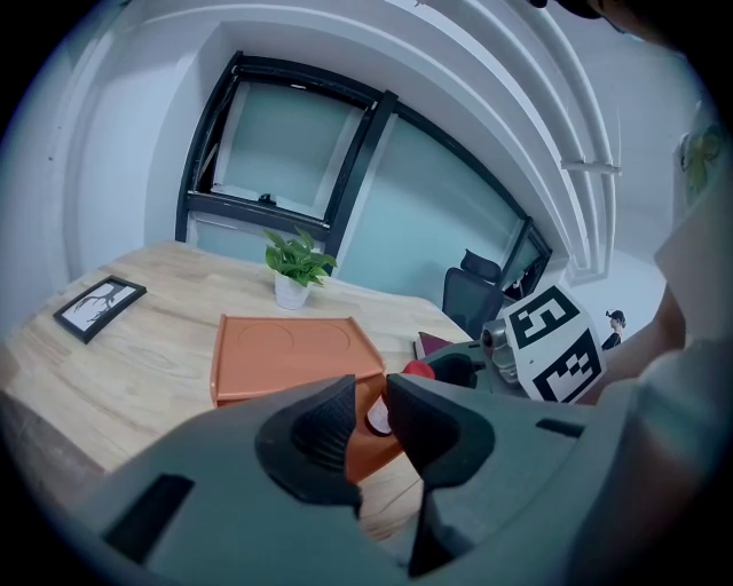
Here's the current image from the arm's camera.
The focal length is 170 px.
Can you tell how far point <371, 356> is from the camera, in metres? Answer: 0.289 metres.
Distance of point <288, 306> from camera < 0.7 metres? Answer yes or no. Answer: Yes.
